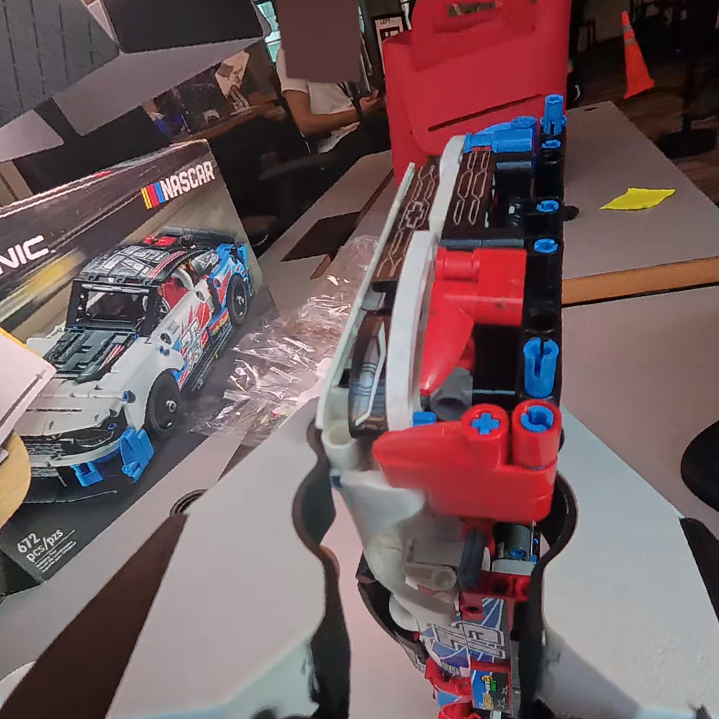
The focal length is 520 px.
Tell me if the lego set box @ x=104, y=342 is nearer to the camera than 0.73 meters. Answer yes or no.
Yes
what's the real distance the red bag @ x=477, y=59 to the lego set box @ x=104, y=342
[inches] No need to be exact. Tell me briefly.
The Euclidean distance from the red bag @ x=477, y=59 to the lego set box @ x=104, y=342 measures 28 inches.
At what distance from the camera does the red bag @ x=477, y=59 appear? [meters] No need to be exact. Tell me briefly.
The red bag @ x=477, y=59 lies at roughly 0.89 meters from the camera.
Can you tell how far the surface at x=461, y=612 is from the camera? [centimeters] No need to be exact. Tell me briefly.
The surface at x=461, y=612 sits 13 centimeters from the camera.
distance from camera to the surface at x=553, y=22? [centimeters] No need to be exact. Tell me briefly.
The surface at x=553, y=22 appears at a camera distance of 86 centimeters.
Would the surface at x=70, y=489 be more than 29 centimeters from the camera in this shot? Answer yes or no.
Yes
